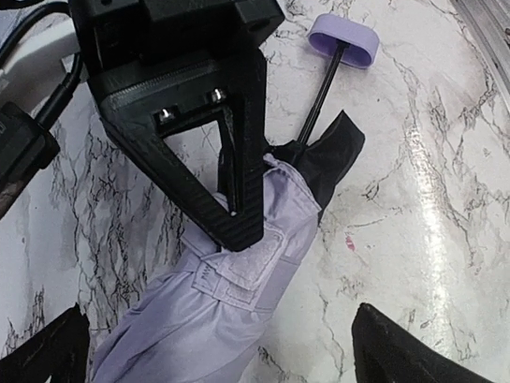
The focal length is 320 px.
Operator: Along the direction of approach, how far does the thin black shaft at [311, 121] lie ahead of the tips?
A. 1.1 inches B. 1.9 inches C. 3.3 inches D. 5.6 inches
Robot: D.
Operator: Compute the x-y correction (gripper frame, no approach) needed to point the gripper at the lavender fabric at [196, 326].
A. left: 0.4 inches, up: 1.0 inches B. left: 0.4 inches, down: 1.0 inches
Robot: B.
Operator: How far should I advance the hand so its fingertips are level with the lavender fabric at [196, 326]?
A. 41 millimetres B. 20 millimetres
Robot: B.
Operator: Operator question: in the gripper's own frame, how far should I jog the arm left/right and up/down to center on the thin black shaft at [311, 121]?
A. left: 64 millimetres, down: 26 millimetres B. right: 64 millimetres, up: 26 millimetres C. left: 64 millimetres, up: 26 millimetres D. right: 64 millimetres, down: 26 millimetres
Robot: B.
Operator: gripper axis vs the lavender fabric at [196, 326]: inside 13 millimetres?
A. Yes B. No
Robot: B.
